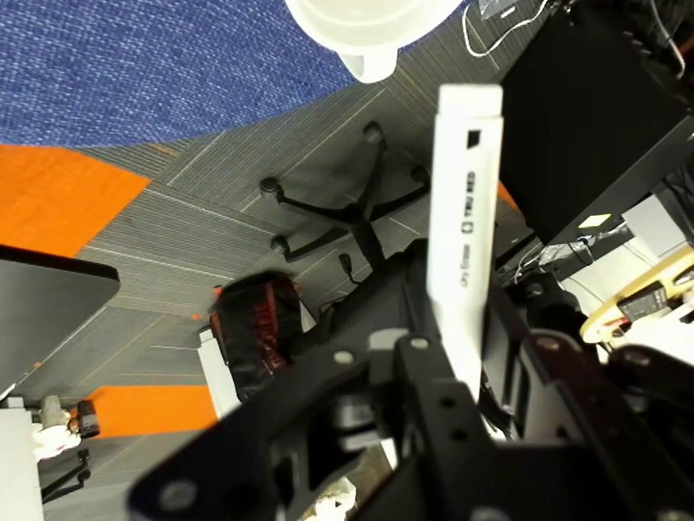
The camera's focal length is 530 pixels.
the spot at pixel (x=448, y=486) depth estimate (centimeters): 7.4
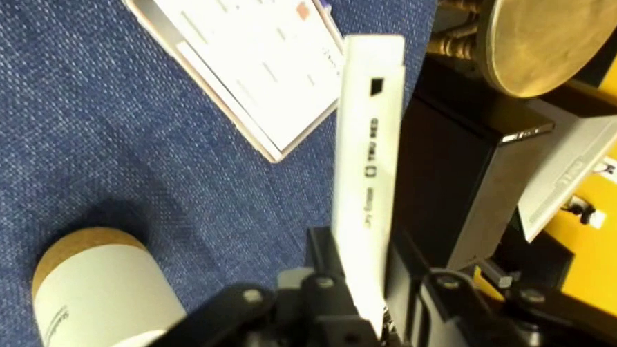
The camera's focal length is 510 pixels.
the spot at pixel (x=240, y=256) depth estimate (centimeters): 44.2
